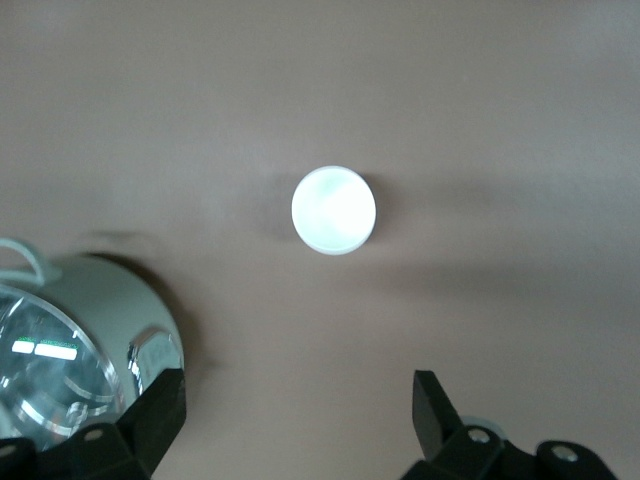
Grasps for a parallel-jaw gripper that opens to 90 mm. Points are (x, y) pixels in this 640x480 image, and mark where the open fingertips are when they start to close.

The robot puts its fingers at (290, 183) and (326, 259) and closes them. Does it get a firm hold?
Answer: Yes

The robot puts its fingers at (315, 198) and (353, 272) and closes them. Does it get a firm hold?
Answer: No

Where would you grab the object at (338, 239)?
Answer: [[293, 226], [381, 217]]

